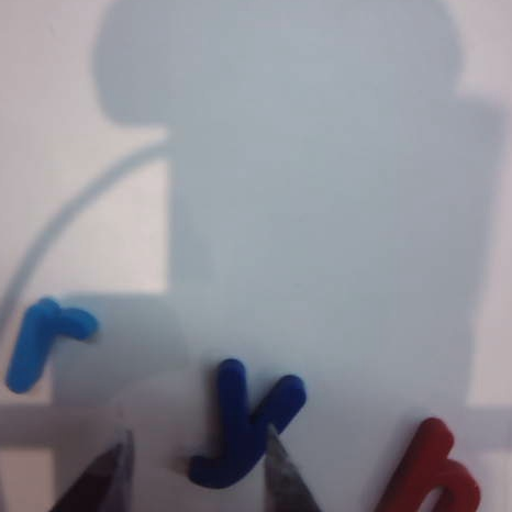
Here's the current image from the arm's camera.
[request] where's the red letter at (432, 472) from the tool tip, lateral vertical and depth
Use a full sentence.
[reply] The displacement from the fingertips to the red letter at (432, 472) in the end-effector frame is 55 mm to the right, 30 mm down and 15 mm forward.
